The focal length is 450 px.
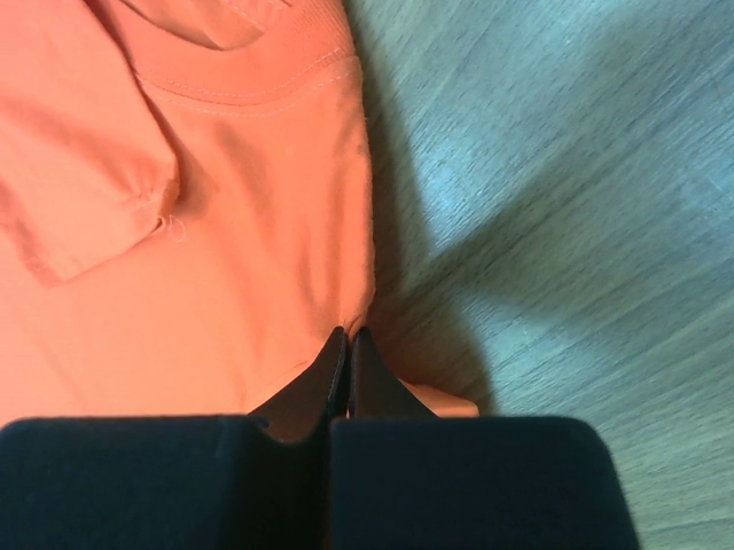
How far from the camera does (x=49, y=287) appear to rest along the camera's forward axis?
0.29 m

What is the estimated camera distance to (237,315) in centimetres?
21.6

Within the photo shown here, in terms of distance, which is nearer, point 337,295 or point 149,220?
point 337,295

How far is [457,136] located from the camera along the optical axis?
0.13 m

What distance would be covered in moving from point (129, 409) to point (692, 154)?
337 mm

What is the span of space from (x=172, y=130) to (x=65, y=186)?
0.344ft

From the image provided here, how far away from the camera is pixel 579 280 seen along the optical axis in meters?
0.13

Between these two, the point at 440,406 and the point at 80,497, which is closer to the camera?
the point at 80,497

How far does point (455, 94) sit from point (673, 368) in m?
0.10

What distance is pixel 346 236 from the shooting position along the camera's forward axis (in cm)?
16.1

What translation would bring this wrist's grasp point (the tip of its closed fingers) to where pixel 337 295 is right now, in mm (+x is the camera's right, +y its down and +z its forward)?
(-6, -13, 21)

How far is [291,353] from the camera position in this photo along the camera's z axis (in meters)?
0.20

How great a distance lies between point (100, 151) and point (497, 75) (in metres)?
0.19

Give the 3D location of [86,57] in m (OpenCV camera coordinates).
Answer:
(-0.121, -0.094, 0.190)

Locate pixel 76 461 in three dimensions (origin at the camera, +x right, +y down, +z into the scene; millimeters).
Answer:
(-21, 13, 32)

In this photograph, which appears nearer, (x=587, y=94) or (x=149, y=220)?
(x=587, y=94)

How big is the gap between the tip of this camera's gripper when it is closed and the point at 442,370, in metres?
0.04

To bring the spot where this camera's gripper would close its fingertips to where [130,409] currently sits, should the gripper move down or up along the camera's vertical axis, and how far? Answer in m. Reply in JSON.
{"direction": "down", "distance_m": 0.071}

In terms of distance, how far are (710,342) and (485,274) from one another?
0.06m

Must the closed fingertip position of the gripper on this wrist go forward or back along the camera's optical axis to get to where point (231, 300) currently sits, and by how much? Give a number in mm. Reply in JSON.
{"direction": "forward", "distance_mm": 65}

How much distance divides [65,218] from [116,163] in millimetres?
69

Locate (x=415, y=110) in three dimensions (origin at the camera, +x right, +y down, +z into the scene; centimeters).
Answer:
(1.3, -4.9, 13.1)

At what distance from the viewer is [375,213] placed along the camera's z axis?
15.2 cm

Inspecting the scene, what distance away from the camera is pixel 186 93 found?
0.551 feet

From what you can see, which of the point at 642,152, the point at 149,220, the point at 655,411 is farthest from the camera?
the point at 149,220

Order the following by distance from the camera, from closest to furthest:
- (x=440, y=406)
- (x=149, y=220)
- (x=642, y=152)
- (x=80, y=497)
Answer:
(x=80, y=497) < (x=642, y=152) < (x=440, y=406) < (x=149, y=220)

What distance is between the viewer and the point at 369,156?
0.14 m
